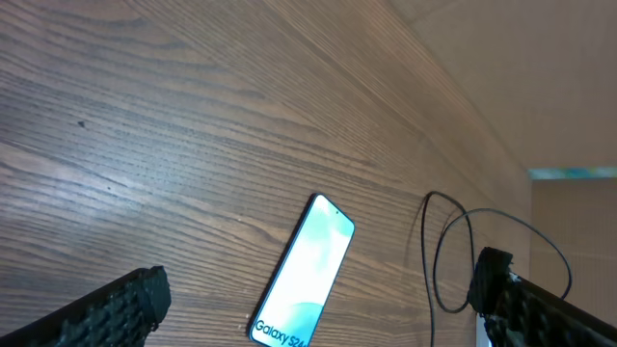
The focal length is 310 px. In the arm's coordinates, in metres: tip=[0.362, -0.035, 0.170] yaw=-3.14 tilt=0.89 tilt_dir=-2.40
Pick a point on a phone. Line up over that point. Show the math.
Phone: pixel (285, 319)
Going straight down, the gripper lands at: (141, 235)
Gap right in the picture ≈ 0.130 m
Gap up in the picture ≈ -0.086 m
Picture right, in the arm's axes = (cos(yaw), sin(yaw)) = (cos(-3.14), sin(-3.14)) = (-1.000, -0.002)
Picture up, in the arm's axes = (-sin(yaw), cos(yaw)) = (0.002, -1.000)
Move = gap right × picture right + gap up × picture up = 0.130 × (-1.000, -0.002) + (-0.086) × (0.002, -1.000) = (-0.130, 0.086) m
New position = tip + move = (0.362, -0.035) + (-0.130, 0.086) = (0.232, 0.051) m
Distance to move = √((-0.130)² + 0.086²) = 0.156 m
Lined up already (within 0.02 m)? 0.156 ≥ 0.02, so no
